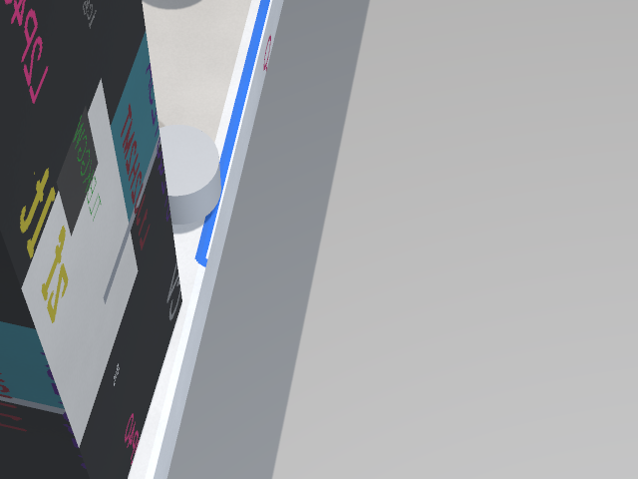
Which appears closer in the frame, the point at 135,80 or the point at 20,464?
the point at 135,80

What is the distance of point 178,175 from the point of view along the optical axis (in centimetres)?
41.3

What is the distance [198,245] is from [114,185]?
126mm

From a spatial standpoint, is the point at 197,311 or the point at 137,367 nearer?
the point at 137,367

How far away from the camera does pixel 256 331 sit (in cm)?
124.7

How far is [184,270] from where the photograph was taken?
0.417 m

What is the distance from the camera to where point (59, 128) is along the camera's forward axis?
0.247m

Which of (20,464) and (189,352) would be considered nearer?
(20,464)

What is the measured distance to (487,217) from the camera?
51.70 inches

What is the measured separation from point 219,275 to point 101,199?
98.8 centimetres

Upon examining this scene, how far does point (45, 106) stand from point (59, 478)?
0.442 ft

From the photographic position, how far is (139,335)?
35.7 cm

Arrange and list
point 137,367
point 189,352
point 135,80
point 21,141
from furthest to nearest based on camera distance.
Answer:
point 189,352
point 137,367
point 135,80
point 21,141

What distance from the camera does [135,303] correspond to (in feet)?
1.128

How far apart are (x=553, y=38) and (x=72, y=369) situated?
119.1 cm

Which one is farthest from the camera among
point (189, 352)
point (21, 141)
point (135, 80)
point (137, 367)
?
point (189, 352)

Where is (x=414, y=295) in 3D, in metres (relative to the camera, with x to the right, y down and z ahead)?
(0.089, 0.053, 1.269)

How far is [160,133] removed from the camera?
42.0 centimetres

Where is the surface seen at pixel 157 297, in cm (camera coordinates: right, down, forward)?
(-4.4, 1.6, 37.0)

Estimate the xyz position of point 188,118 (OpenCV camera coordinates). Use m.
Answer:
(-0.043, -0.040, 0.444)

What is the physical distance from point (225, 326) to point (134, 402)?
880 millimetres

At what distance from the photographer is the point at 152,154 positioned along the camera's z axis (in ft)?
1.073

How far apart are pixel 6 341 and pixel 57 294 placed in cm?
1.4
